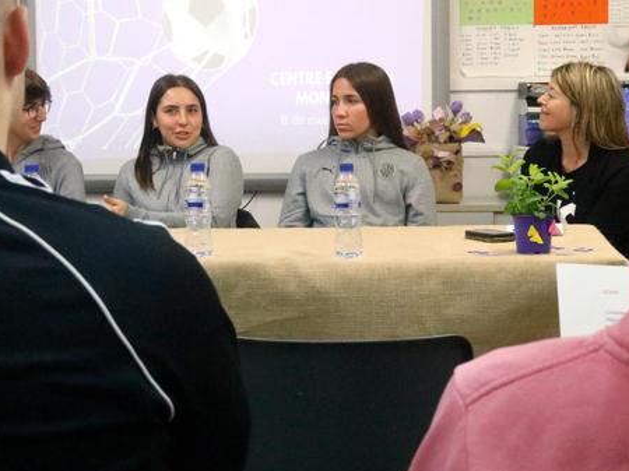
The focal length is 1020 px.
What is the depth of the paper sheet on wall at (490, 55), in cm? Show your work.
Endpoints: (456, 51), (533, 51)
Real size: about 37.2 cm
Size in the image = 533 - 456 = 77 px
Depth = focal length * real size / size in the image = 1020 * 37.2 / 77 = 492.8 cm
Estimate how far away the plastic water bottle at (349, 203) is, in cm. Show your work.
Endpoints: (345, 161), (350, 258)
Real size: about 25.9 cm
Size in the image = sqrt((350 - 345)^2 + (258 - 161)^2) = 97 px
Depth = focal length * real size / size in the image = 1020 * 25.9 / 97 = 272.4 cm
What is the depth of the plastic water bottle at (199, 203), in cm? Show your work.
Endpoints: (195, 160), (200, 257)
Real size: about 25.6 cm
Size in the image = sqrt((200 - 195)^2 + (257 - 160)^2) = 97 px
Depth = focal length * real size / size in the image = 1020 * 25.6 / 97 = 269.2 cm
